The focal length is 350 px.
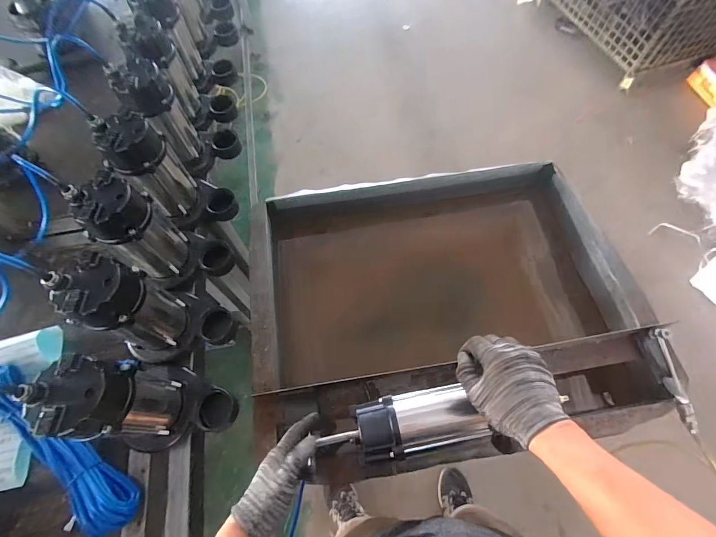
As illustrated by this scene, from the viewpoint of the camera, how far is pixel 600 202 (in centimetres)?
205.9

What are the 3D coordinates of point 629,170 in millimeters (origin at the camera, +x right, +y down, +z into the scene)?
(1450, -522, 1892)

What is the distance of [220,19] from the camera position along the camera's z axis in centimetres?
108.9

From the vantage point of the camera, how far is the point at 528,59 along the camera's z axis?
2292mm

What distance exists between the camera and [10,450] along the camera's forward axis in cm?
59.1

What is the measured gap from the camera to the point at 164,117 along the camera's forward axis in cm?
71.7

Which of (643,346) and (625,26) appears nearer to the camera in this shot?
(643,346)

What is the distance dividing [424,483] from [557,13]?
8.821 ft

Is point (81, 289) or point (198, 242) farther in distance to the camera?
point (198, 242)

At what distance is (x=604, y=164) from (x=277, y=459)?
2302mm

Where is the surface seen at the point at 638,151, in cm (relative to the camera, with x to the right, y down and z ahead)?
(145.4, -60.8, 183.3)

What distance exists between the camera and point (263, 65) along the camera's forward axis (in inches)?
82.89

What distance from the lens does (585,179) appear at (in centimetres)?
211.4

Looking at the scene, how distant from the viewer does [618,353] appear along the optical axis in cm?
64.9

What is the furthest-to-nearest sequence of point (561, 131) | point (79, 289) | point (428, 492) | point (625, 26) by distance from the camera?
point (561, 131), point (625, 26), point (428, 492), point (79, 289)

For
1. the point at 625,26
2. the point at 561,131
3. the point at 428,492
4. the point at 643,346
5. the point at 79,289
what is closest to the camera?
the point at 79,289

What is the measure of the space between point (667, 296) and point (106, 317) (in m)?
2.192

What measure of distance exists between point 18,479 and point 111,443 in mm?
124

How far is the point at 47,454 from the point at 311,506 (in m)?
0.914

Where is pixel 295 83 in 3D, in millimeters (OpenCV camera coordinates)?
(-375, -1108, 2113)

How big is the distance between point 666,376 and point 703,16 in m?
2.139

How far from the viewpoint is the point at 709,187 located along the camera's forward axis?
63.23 inches

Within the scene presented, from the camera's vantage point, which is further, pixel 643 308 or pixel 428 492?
pixel 428 492
